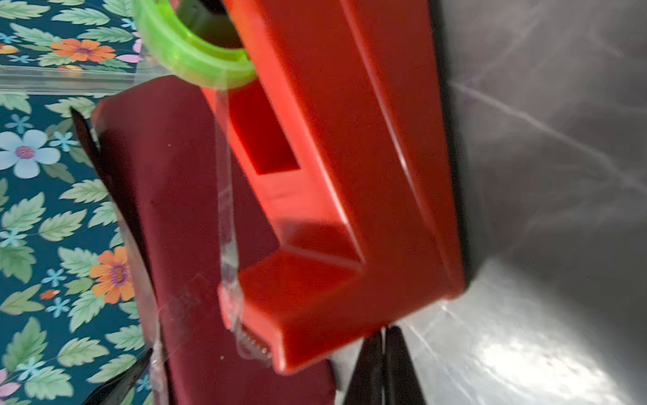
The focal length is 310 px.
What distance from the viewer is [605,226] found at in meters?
0.07

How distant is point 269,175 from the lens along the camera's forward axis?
107 millimetres

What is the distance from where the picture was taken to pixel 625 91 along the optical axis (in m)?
0.06

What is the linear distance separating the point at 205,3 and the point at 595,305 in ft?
0.40

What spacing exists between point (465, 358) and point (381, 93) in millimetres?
96

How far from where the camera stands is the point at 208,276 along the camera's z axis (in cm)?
17.7

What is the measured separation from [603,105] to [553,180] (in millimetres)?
22

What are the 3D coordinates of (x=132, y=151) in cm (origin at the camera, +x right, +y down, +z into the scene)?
(-9.9, -2.7, 18.8)

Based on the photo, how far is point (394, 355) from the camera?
0.08 m

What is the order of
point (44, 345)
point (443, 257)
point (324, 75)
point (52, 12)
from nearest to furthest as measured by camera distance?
point (324, 75) < point (443, 257) < point (52, 12) < point (44, 345)

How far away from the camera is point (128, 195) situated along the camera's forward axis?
184 millimetres

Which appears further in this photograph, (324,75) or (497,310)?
(497,310)

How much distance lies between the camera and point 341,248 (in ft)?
0.30

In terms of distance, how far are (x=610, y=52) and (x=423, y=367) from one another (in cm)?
12.6

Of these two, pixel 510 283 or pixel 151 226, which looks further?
pixel 151 226

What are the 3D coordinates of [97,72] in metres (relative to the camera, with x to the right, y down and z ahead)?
(-0.463, -0.261, 0.731)

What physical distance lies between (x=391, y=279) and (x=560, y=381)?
2.27 inches

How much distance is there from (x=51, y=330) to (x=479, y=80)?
2.822 ft

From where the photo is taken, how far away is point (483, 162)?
0.09m

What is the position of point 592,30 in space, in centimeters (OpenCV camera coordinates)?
(6.5, -3.9, 6.1)

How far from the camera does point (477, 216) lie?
0.10 m

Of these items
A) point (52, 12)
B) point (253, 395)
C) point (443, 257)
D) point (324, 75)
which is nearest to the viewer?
point (324, 75)

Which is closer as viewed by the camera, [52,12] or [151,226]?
[151,226]
